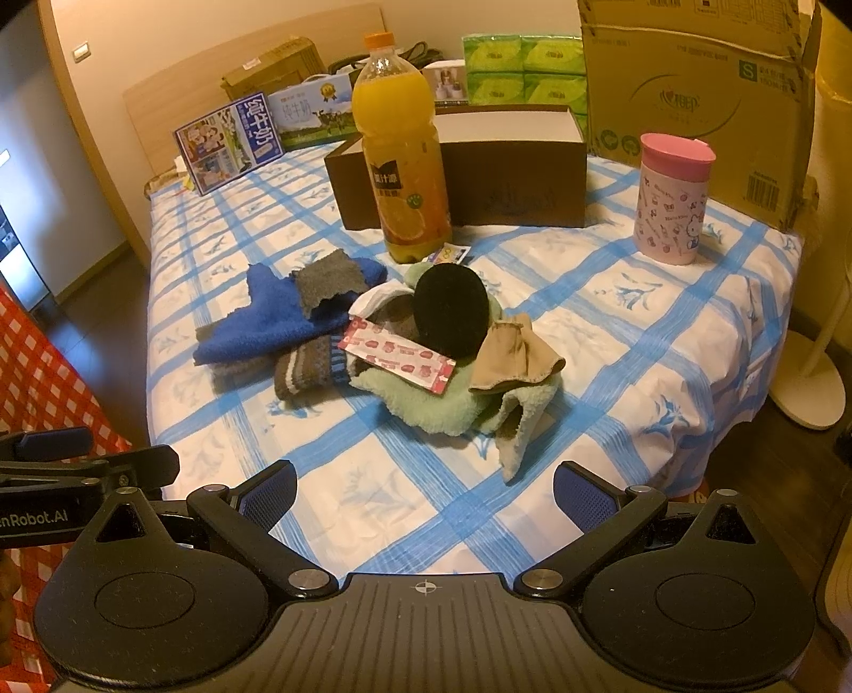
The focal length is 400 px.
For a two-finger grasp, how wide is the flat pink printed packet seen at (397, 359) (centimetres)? 3 centimetres.
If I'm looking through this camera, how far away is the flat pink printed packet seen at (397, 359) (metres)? 0.31 metres.
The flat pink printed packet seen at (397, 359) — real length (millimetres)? 90 millimetres.
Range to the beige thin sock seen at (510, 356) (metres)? 0.26 metres.
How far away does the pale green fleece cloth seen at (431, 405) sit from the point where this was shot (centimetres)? 30 centimetres.
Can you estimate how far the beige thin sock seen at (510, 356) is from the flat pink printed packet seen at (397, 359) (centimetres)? 9 centimetres.
